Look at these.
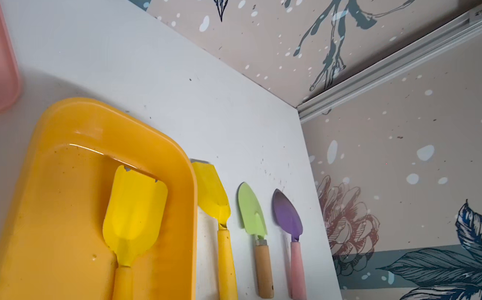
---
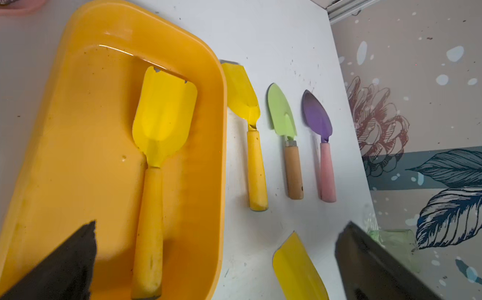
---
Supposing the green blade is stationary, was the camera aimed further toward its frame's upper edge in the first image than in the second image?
yes
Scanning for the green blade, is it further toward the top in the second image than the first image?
yes
